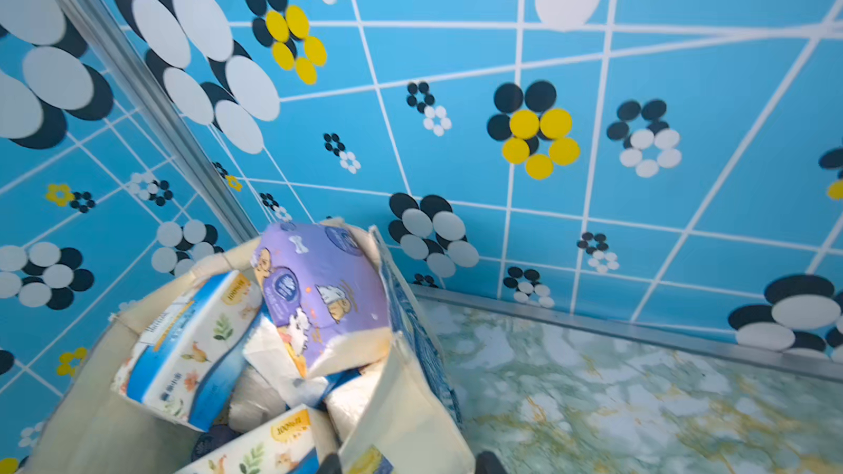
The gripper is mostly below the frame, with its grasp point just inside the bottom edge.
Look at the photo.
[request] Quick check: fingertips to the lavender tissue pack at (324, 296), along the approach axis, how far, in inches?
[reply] 7.6 in
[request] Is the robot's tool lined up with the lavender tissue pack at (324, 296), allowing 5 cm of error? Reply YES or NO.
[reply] NO
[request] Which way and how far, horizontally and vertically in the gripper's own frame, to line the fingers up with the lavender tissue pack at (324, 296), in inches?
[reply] 2.5 in to the left / 2.5 in down
